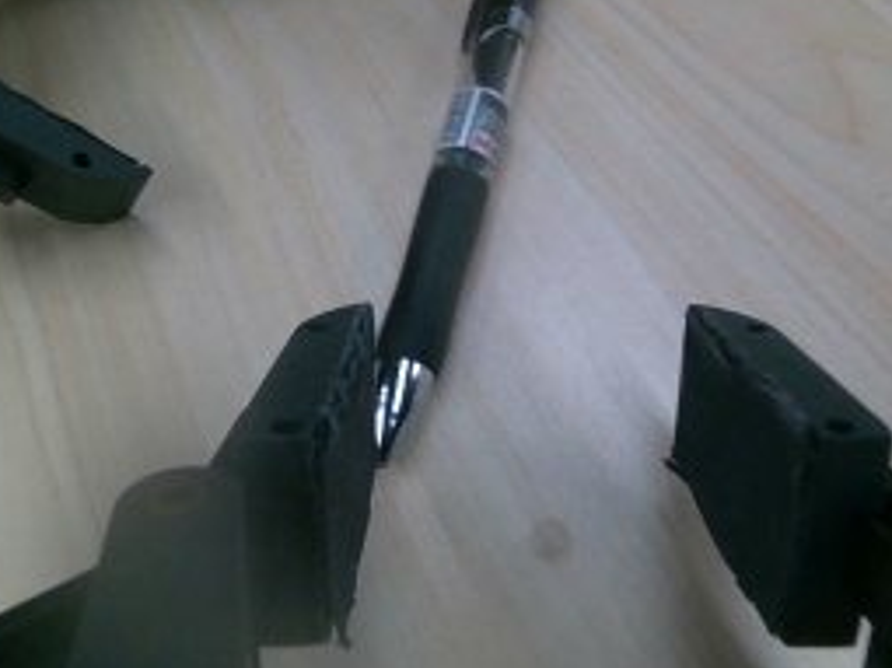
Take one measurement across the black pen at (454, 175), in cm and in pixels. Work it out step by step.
Real span ~ 1.0 cm
Opposite edges: (432, 169), (486, 184)
Span in pixels = sqrt((486 - 432)**2 + (184 - 169)**2) = 56 px
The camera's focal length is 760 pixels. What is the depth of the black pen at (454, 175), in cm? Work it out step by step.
Depth = focal length * real span / span in pixels = 760 * 1.0 / 56 = 13.6 cm
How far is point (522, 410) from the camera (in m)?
0.12
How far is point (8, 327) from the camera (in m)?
0.15
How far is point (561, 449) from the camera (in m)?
0.12
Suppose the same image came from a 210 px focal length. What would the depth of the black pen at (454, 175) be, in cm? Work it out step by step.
Depth = focal length * real span / span in pixels = 210 * 1.0 / 56 = 3.8 cm
